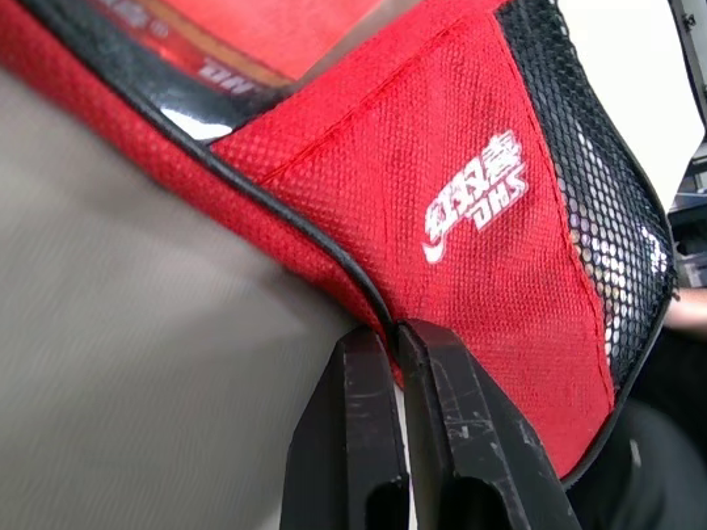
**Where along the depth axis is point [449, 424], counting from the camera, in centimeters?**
6.5 cm, roughly.

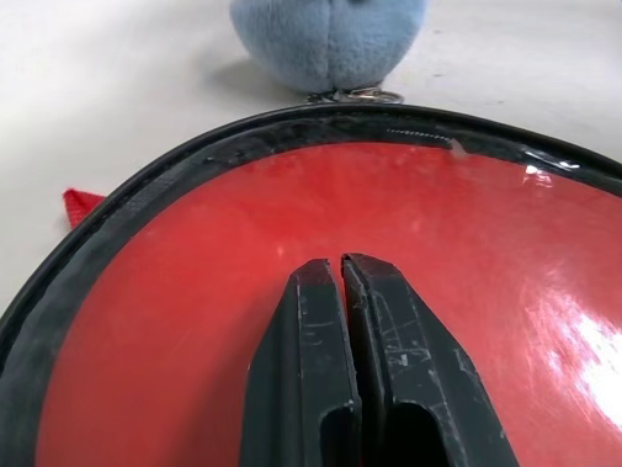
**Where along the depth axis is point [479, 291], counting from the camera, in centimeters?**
11.4 cm, roughly.

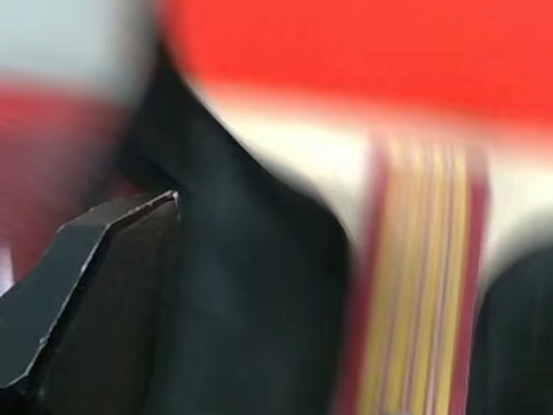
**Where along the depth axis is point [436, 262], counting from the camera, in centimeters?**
15.7 cm, roughly.

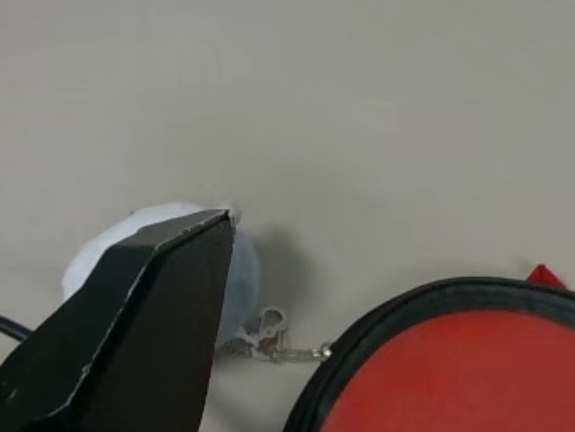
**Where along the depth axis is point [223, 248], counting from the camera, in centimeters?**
10.1 cm, roughly.

